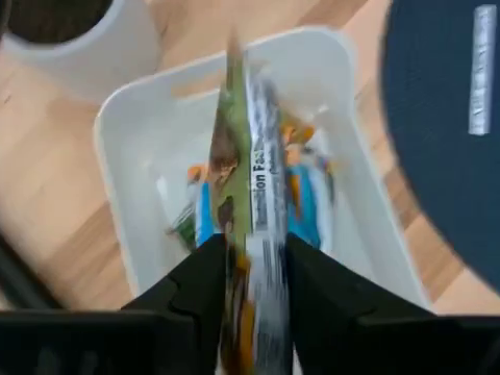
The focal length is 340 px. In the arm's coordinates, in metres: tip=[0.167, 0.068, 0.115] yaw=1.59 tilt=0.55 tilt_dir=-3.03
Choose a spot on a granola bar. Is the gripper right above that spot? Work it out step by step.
Granola bar: pixel (254, 177)
Where the gripper would land: (254, 249)
Gap right in the picture ≈ 0.000 m
Gap up in the picture ≈ 0.019 m
Picture right, in the arm's axes = (cos(yaw), sin(yaw)) = (cos(1.59), sin(1.59)) = (-0.019, 1.000)
Picture up, in the arm's axes = (-sin(yaw), cos(yaw)) = (-1.000, -0.019)
Move = gap right * picture right + gap up * picture up = 0.000 * (-0.019, 1.000) + 0.019 * (-1.000, -0.019) = (-0.019, 0.000) m
New position = tip + move = (0.167, 0.068) + (-0.019, 0.000) = (0.148, 0.068) m
Distance to move = sqrt((-0.019)^2 + 0.000^2) = 0.019 m
Lined up (within 0.02 m)? 0.019 < 0.02, so yes
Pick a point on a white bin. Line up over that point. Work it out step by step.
White bin: pixel (139, 116)
Where the gripper would land: (254, 249)
Gap right in the picture ≈ -0.065 m
Gap up in the picture ≈ 0.080 m
Picture right, in the arm's axes = (cos(yaw), sin(yaw)) = (cos(1.59), sin(1.59)) = (-0.019, 1.000)
Picture up, in the arm's axes = (-sin(yaw), cos(yaw)) = (-1.000, -0.019)
Move = gap right * picture right + gap up * picture up = -0.065 * (-0.019, 1.000) + 0.080 * (-1.000, -0.019) = (-0.079, -0.067) m
New position = tip + move = (0.167, 0.068) + (-0.079, -0.067) = (0.088, 0.001) m
Distance to move = sqrt((-0.079)^2 + (-0.067)^2) = 0.104 m
Lined up to begin with (within 0.02 m)? 0.104 >= 0.02, so no
